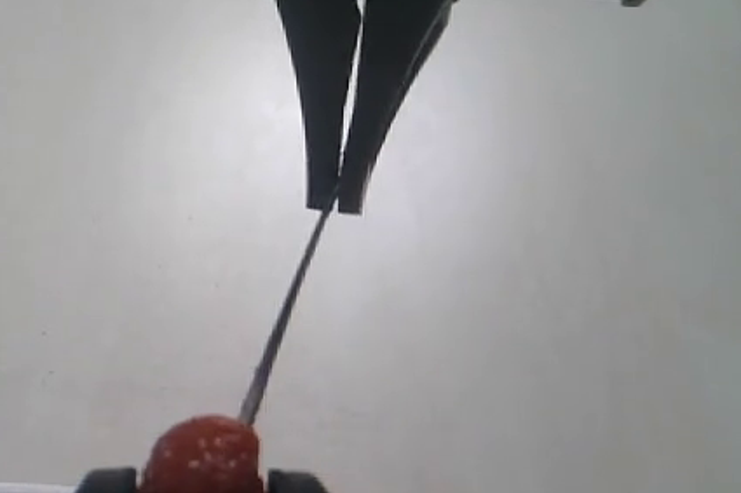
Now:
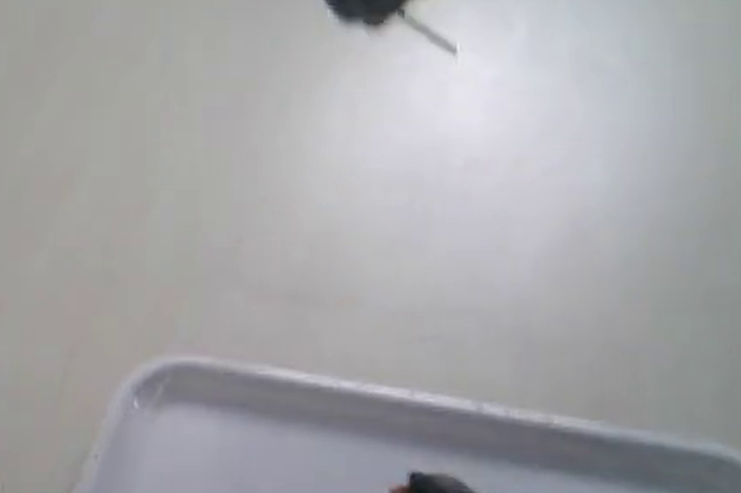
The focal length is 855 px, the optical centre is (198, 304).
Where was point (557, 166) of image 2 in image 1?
[371, 226]
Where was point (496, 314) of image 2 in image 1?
[319, 395]
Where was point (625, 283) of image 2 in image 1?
[444, 347]
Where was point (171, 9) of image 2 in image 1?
out of view
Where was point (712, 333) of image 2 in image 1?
[530, 393]
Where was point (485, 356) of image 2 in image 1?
[310, 444]
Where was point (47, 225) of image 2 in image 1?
out of view
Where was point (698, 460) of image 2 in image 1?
out of view
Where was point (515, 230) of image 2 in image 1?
[334, 299]
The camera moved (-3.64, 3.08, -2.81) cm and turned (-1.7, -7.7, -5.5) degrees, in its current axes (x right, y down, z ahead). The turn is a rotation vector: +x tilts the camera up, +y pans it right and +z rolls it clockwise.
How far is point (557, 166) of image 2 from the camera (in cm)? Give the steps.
Match in image 1: (371, 226)
Lens distortion: small
Corrected for the turn = (371, 226) rotated by (1.7, 7.7, 5.5) degrees = (504, 220)
Parallax in y = 220 - 166 = 54 px
Pixels from centre = 220 - 304 = -84 px
Depth = (focal length * move down - pixels from centre * move ahead) / parallax = (855 * 3.08 - (-84) * (-2.81)) / 54 = (2633.4 - 236.04) / 54 = 2397.36 / 54 = 44.4 cm
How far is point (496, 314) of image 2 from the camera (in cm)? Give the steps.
Match in image 1: (319, 395)
Lens distortion: small
Corrected for the turn = (319, 395) rotated by (1.7, 7.7, 5.5) degrees = (430, 389)
Parallax in y = 389 - 314 = 75 px
Pixels from centre = 389 - 304 = 85 px
Depth = (focal length * move down - pixels from centre * move ahead) / parallax = (855 * 3.08 - 85 * (-2.81)) / 75 = (2633.4 - (-238.85)) / 75 = 2872.25 / 75 = 38.3 cm
